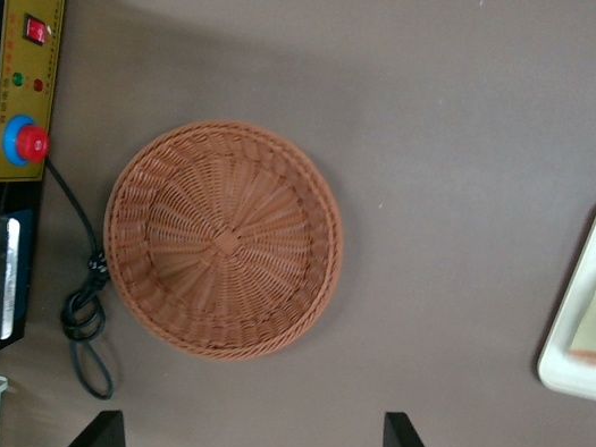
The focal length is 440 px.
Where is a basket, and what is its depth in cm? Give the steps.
Position in the image: (225, 229)
Endpoints: (106, 240), (342, 240)
Size in the image = 342 − 106 = 236 px
Physical size ≈ 28.9 cm
Distance = focal length × physical size / size in the image = 440 × 28.9 / 236 = 53.9 cm
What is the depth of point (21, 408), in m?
0.673
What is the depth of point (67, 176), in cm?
58.4
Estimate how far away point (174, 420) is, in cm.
65.9
